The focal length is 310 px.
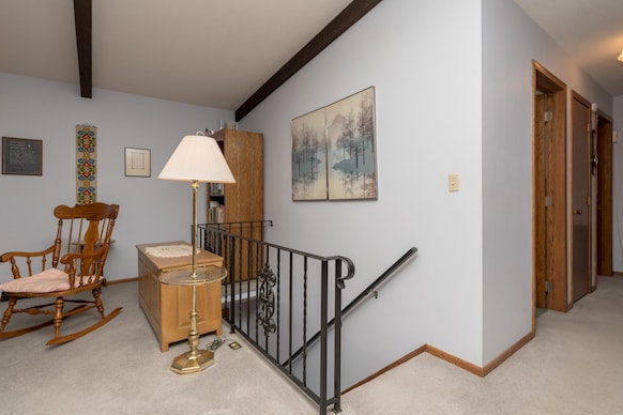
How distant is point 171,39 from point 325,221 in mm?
2432

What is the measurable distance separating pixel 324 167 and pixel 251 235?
5.53 ft

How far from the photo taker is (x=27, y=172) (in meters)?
3.65

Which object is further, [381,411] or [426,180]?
[426,180]

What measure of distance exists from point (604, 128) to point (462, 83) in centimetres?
357

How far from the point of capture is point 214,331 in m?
2.42

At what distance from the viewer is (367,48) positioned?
2.59m

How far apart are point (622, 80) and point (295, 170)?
3940 mm

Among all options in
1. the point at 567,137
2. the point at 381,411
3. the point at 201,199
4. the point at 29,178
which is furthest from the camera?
the point at 201,199

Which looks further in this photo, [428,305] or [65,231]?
[65,231]

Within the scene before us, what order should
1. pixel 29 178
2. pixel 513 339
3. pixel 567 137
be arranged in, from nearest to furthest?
pixel 513 339, pixel 567 137, pixel 29 178

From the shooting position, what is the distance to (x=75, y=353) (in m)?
2.20

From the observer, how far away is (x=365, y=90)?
2.59 m

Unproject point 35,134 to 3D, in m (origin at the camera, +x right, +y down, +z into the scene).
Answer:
(-3.30, -0.88, 3.69)

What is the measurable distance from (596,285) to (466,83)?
3436mm

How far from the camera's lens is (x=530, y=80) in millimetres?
2240

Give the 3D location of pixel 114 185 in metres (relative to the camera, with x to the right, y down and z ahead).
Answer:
(-2.65, -0.30, 4.14)

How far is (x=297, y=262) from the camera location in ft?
12.1

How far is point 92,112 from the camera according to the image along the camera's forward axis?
158 inches

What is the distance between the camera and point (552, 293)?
2.83 m

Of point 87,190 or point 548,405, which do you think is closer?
point 548,405

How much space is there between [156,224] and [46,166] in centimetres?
142

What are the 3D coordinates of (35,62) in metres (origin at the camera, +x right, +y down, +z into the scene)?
(-3.02, -1.59, 3.36)
